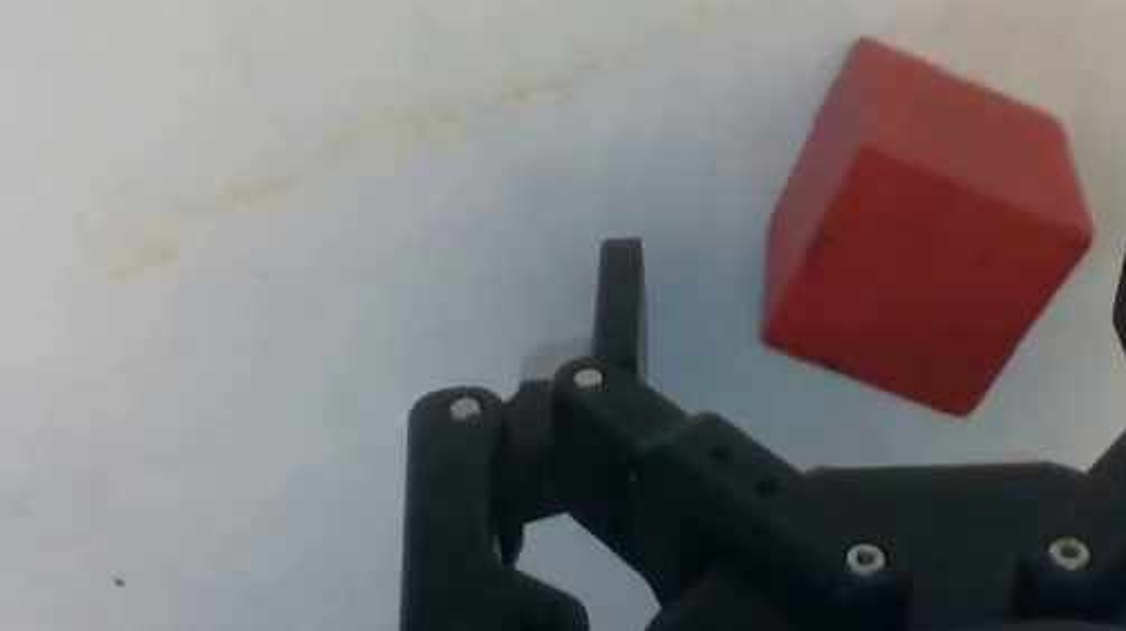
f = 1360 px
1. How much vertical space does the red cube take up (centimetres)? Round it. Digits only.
6
